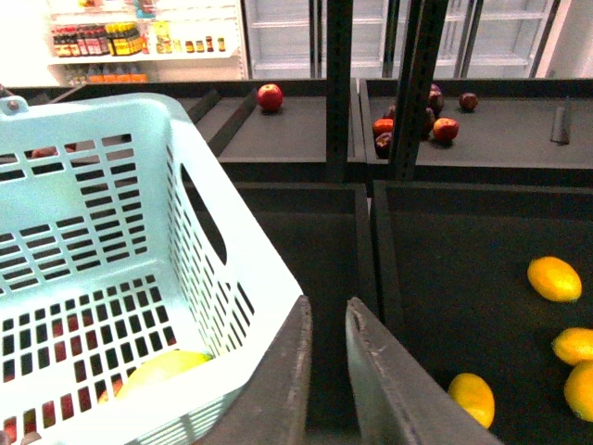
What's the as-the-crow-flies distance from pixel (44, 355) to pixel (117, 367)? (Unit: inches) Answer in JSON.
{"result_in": 3.1}
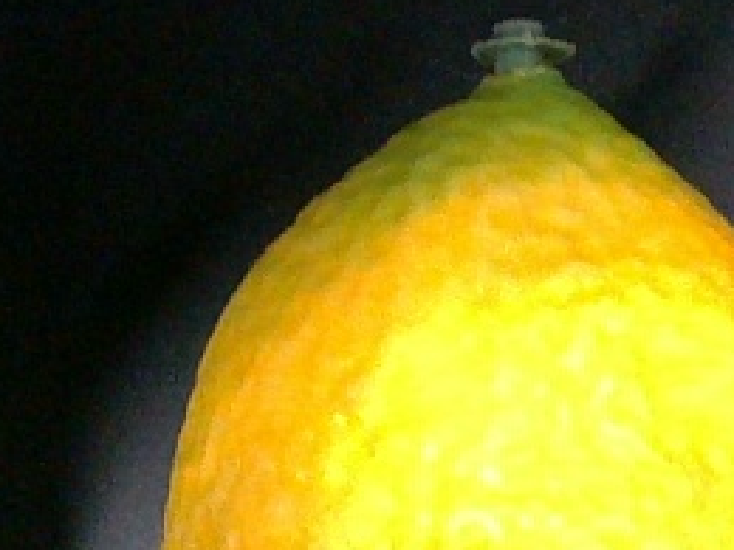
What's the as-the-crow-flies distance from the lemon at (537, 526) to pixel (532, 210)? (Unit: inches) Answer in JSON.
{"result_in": 0.8}
